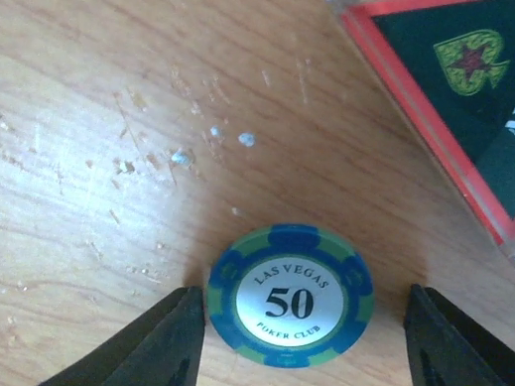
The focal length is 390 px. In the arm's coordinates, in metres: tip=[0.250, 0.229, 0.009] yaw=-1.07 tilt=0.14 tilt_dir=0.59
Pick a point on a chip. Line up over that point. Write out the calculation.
Chip: at (289, 294)
Spot straight below the gripper: (304, 307)
Offset right in the picture ≈ -0.003 m
Offset up in the picture ≈ 0.006 m
Picture right, in the arm's axes = (cos(yaw), sin(yaw)) = (cos(-1.07), sin(-1.07)) = (0.480, -0.877)
Picture up, in the arm's axes = (-sin(yaw), cos(yaw)) = (0.877, 0.480)
Move = offset right × picture right + offset up × picture up = -0.003 × (0.480, -0.877) + 0.006 × (0.877, 0.480) = (0.004, 0.006) m
Goal = tip + move = (0.250, 0.229) + (0.004, 0.006) = (0.254, 0.235) m
Length of the move = √(0.004² + 0.006²) = 0.007 m
Lined up before moving (within 0.02 m)? 0.007 < 0.02, so yes
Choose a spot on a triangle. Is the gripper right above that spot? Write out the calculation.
Triangle: at (497, 81)
Spot straight below the gripper: (304, 307)
Offset right in the picture ≈ 0.036 m
Offset up in the picture ≈ 0.055 m
Picture right, in the arm's axes = (cos(yaw), sin(yaw)) = (cos(-1.07), sin(-1.07)) = (0.480, -0.877)
Picture up, in the arm's axes = (-sin(yaw), cos(yaw)) = (0.877, 0.480)
Move = offset right × picture right + offset up × picture up = 0.036 × (0.480, -0.877) + 0.055 × (0.877, 0.480) = (0.066, -0.005) m
Goal = tip + move = (0.250, 0.229) + (0.066, -0.005) = (0.316, 0.224) m
Length of the move = √(0.066² + (-0.005)²) = 0.066 m
Lined up (within 0.02 m)? 0.066 ≥ 0.02, so no
